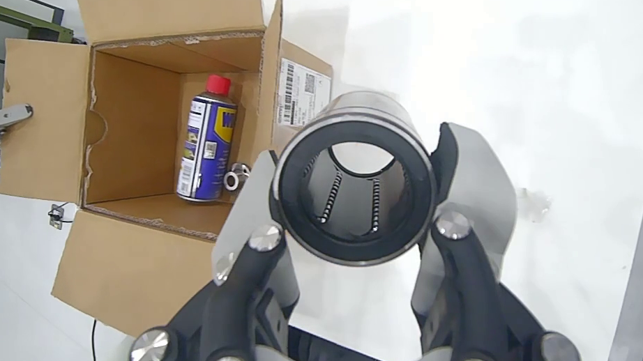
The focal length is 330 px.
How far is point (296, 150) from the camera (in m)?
0.101
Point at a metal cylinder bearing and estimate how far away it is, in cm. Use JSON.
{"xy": [356, 189], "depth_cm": 14.7}
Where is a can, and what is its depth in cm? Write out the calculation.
Position in the image: (206, 139)
Edges: (197, 202), (219, 77)
Span in pixels = √((219 - 197)² + (202 - 77)²) = 127 px
Actual span ≈ 19.4 cm
Depth = focal length · actual span / span in pixels = 330 · 19.4 / 127 = 50.4 cm
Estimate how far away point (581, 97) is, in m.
0.377
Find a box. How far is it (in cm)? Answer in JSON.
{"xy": [42, 127], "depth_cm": 46.4}
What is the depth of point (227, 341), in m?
0.065
